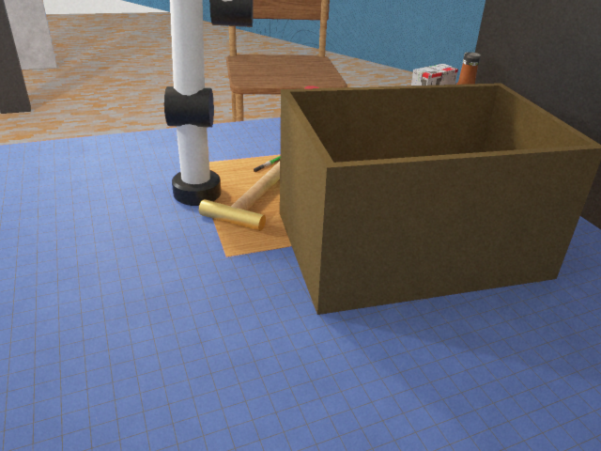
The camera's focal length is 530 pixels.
Between point [169, 124] and point [531, 251], the object deeper in the scene is point [169, 124].
Measured in 3D, the distance from the hammer at [243, 204] to point [364, 339] is 0.340 m.
The camera is separated from point [417, 135] by 0.886 m.
Comparing the hammer at [243, 204] and point [364, 339], the smaller distance from the camera belongs to point [364, 339].
The depth at point [296, 313] is 0.713 m.
Out of point [326, 188] and point [565, 270], closest to the camera is point [326, 188].
In the real scene, point [169, 124] and point [565, 270] are separated by 0.671 m, point to point.
The Euclidean distance from point [417, 135] to point [326, 188] measures 0.344 m.
